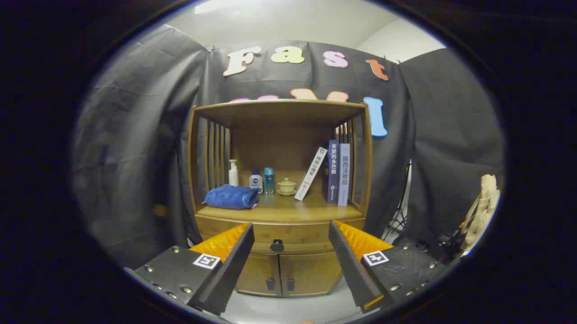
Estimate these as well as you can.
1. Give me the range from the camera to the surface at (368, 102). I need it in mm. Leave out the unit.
776
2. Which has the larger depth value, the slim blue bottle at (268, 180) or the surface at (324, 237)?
slim blue bottle at (268, 180)
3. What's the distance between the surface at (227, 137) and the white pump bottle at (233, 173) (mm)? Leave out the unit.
225
